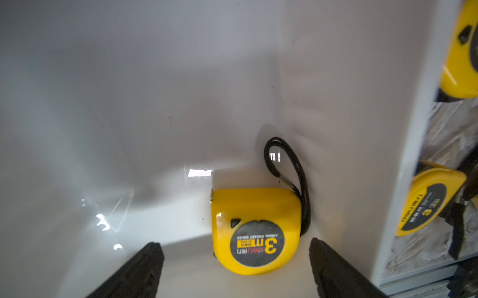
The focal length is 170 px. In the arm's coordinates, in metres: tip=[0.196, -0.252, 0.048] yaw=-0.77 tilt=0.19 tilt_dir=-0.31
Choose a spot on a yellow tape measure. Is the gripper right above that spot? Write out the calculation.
Yellow tape measure: at (256, 229)
Where the gripper would land: (234, 237)
Error right in the image ≈ 0.014 m
Error up in the image ≈ 0.004 m
Image right, in the arm's axes = (cos(yaw), sin(yaw)) = (cos(-0.77), sin(-0.77)) = (0.718, -0.696)
Image up, in the arm's axes = (-sin(yaw), cos(yaw)) = (0.696, 0.718)
Move = error right · image right + error up · image up = 0.014 · (0.718, -0.696) + 0.004 · (0.696, 0.718) = (0.013, -0.007) m
Goal = tip + move = (0.196, -0.252) + (0.013, -0.007) = (0.209, -0.259) m
Length of the move = √(0.013² + (-0.007)²) = 0.015 m
Lined up (within 0.02 m)? 0.015 < 0.02, so yes
